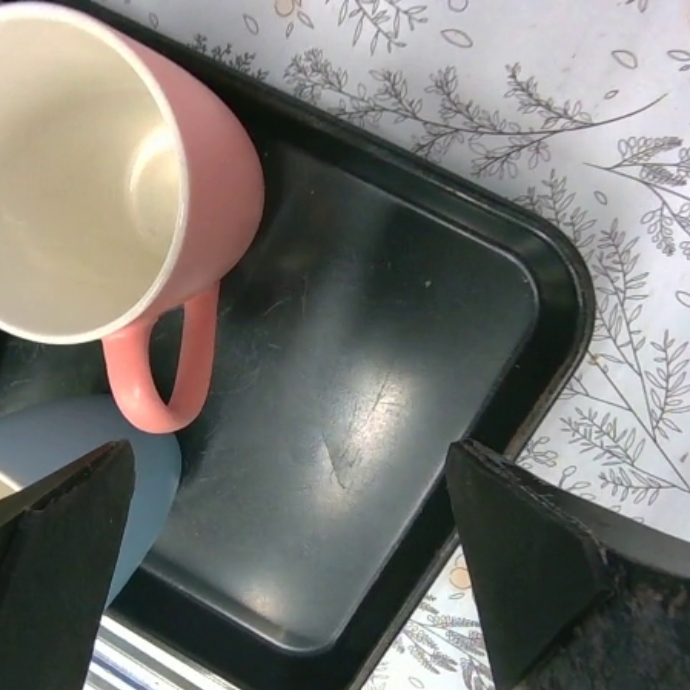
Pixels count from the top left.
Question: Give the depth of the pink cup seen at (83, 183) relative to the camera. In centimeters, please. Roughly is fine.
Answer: 22 centimetres

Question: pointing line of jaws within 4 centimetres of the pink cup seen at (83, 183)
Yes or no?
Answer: No

